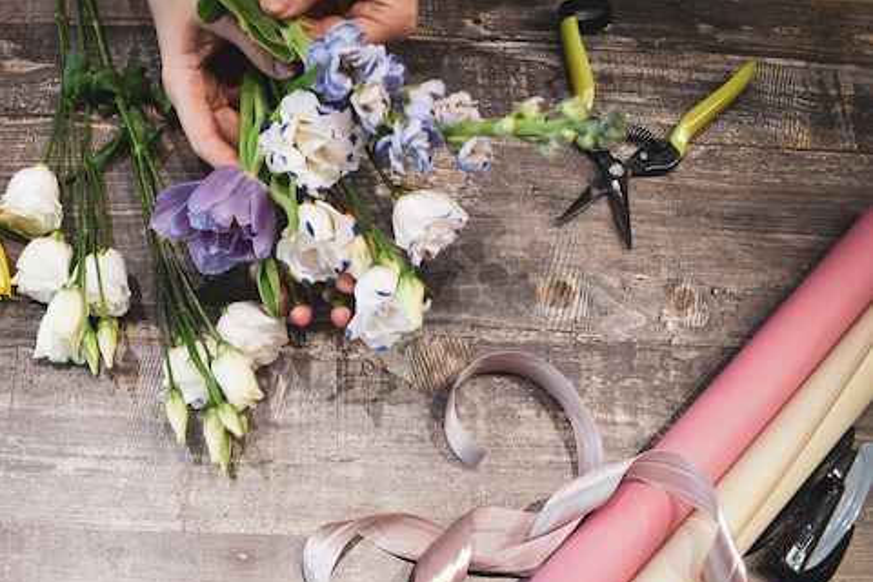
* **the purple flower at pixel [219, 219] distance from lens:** 0.787 m
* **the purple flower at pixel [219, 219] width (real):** 0.066 m
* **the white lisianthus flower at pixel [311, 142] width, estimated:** 0.052 m
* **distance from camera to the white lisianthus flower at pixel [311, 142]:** 0.787 m
